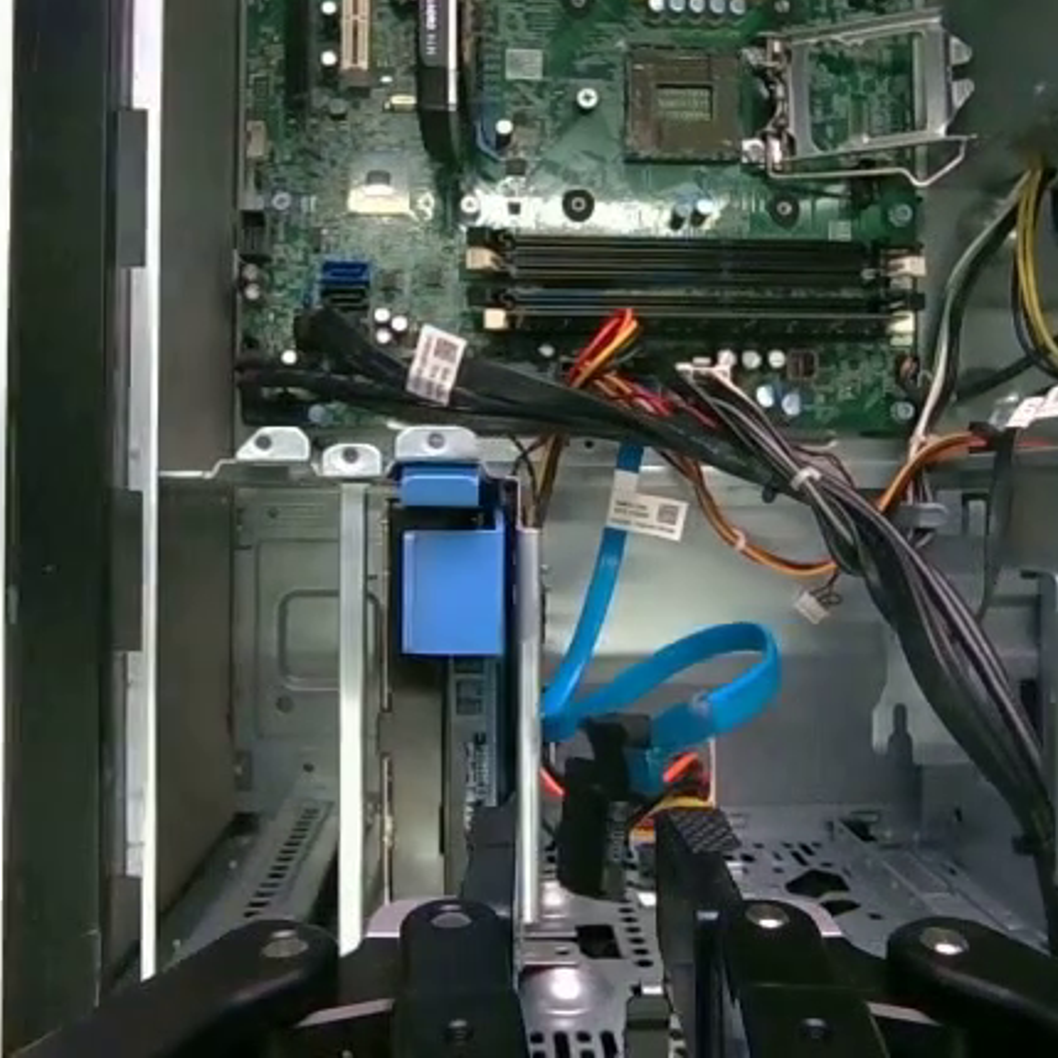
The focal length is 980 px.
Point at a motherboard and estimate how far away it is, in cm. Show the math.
Pixel: (548, 102)
Edges: (244, 139), (944, 156)
Span in the image = sqrt((944 - 244)**2 + (156 - 139)**2) = 700 px
Real span ~ 24.6 cm
Distance from the camera = focal length * real span / span in the image = 980 * 24.6 / 700 = 34.4 cm
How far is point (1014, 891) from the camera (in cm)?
29.5
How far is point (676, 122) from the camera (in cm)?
35.3
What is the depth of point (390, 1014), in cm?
10.1
